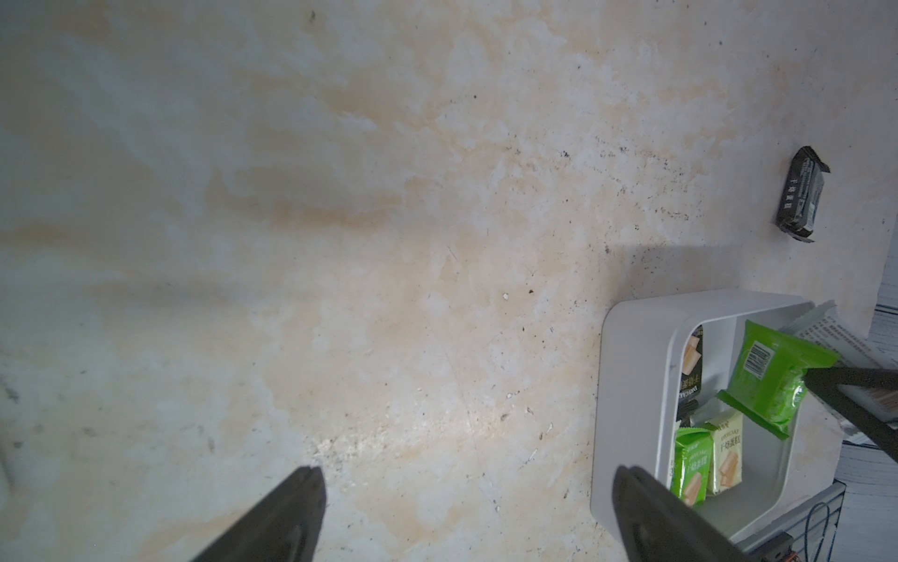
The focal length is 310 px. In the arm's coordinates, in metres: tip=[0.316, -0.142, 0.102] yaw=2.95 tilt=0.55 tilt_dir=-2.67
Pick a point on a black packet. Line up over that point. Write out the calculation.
Black packet: at (802, 190)
Going straight down, the gripper lands at: (383, 363)
Error right in the picture ≈ 0.409 m
Error up in the picture ≈ 0.108 m
Picture right, in the arm's axes = (cos(yaw), sin(yaw)) = (cos(2.95), sin(2.95)) = (-0.982, 0.190)
Picture up, in the arm's axes = (-sin(yaw), cos(yaw)) = (-0.190, -0.982)
Move = error right × picture right + error up × picture up = 0.409 × (-0.982, 0.190) + 0.108 × (-0.190, -0.982) = (-0.422, -0.028) m
New position = tip + move = (0.316, -0.142) + (-0.422, -0.028) = (-0.106, -0.170) m
Distance to move = √((-0.422)² + (-0.028)²) = 0.423 m
Lined up to begin with (within 0.02 m)? 0.423 ≥ 0.02, so no
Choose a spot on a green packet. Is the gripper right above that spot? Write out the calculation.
Green packet: at (765, 391)
Going straight down, the gripper lands at: (383, 363)
Error right in the picture ≈ 0.262 m
Error up in the picture ≈ -0.040 m
Picture right, in the arm's axes = (cos(yaw), sin(yaw)) = (cos(2.95), sin(2.95)) = (-0.982, 0.190)
Picture up, in the arm's axes = (-sin(yaw), cos(yaw)) = (-0.190, -0.982)
Move = error right × picture right + error up × picture up = 0.262 × (-0.982, 0.190) + (-0.040) × (-0.190, -0.982) = (-0.250, 0.089) m
New position = tip + move = (0.316, -0.142) + (-0.250, 0.089) = (0.066, -0.053) m
Distance to move = √((-0.250)² + 0.089²) = 0.265 m
Lined up (within 0.02 m)? 0.265 ≥ 0.02, so no
